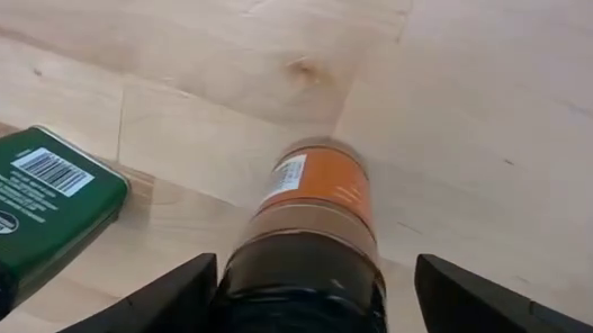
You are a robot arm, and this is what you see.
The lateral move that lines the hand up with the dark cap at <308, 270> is 0.2 inches left.
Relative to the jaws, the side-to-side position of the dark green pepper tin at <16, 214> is 4.5 inches left.
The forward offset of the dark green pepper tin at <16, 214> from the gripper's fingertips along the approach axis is 1.4 inches.
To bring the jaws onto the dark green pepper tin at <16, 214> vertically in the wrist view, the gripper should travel 0.1 inches up.
